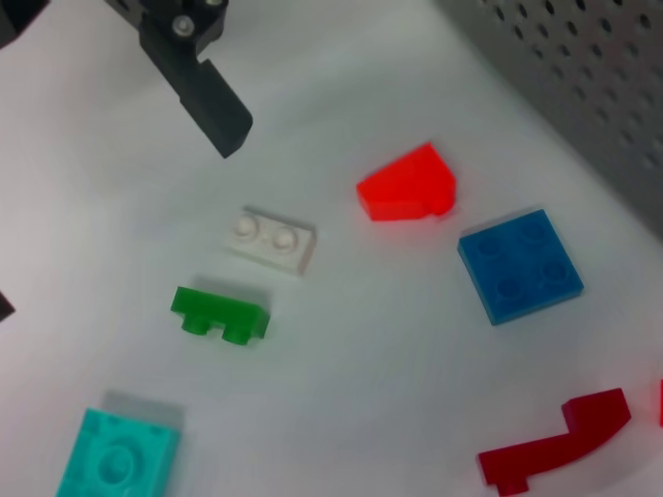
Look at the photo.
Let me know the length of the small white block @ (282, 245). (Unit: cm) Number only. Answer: 3.2
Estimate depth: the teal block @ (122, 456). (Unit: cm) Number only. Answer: 20.8
